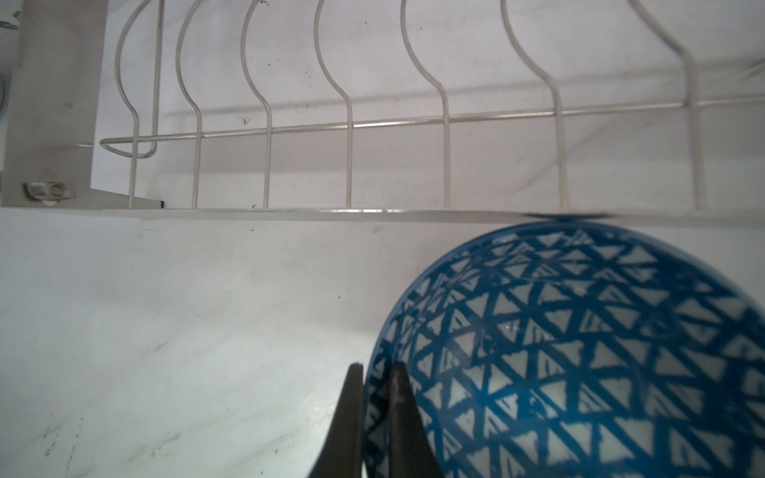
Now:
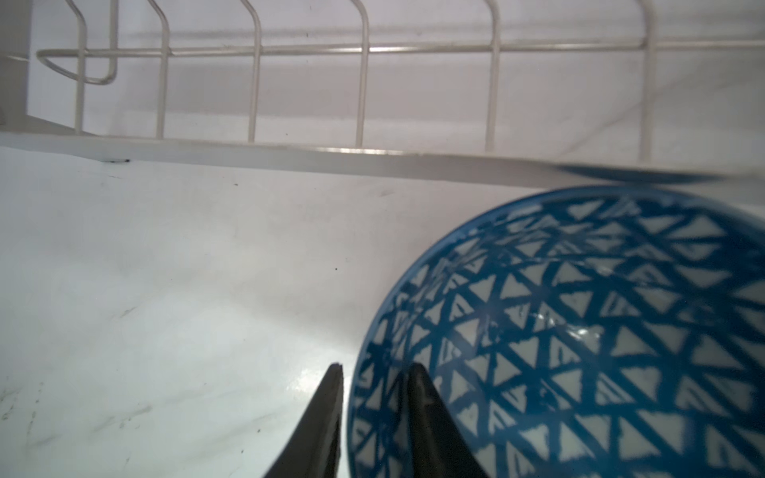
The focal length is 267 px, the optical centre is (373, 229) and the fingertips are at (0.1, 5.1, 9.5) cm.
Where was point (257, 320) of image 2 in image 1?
[273, 347]
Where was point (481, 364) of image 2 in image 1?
[477, 373]
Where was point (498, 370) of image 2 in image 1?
[492, 379]
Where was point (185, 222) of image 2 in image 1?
[210, 266]
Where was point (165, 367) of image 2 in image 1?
[192, 396]
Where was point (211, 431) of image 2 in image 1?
[234, 455]
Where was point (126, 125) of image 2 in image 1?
[160, 185]
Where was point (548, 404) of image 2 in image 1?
[537, 412]
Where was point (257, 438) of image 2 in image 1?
[275, 458]
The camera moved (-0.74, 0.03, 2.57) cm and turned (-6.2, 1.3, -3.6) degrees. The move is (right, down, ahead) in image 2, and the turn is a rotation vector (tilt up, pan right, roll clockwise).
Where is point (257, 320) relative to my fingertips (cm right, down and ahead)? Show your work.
Same point in image 1: (273, 347)
Lens distortion: small, but non-square pixels can throw off triangulation
Depth ≈ 13.8 cm
Right of the camera ≈ -6.0 cm
Down from the camera ≈ 4.4 cm
Offset = (right, down, depth) - fingertips = (-6.0, 4.4, 13.8) - (0.1, 5.1, 9.5) = (-6.1, -0.7, 4.3) cm
Between the fingers? no
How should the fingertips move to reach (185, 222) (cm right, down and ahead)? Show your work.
Same point in image 1: (210, 266)
Lens distortion: small
Corrected for the turn = (210, 266) rotated by (6.2, -1.3, 3.6) degrees = (202, 227)
Shift in x = 202 - 185 = 17 px
Pixels from centre = 202 - 373 = -171 px
Depth = (focal length · move right - pixels from centre · move ahead) / shift = (267 · (-0.74) - (-171) · 2.57) / 17 = (-197.58 - (-439.47)) / 17 = 241.89 / 17 = 14.2 cm
Right of the camera = (x - centre x) · depth / focal length = (185 - 373) · 14.2 / 267 = -10.0 cm
Down from the camera = (y - centre y) · depth / focal length = (222 - 229) · 14.2 / 267 = -0.4 cm
Offset = (right, down, depth) - fingertips = (-10.0, -0.4, 14.2) - (0.1, 5.1, 9.5) = (-10.1, -5.5, 4.7) cm
Between the fingers? no
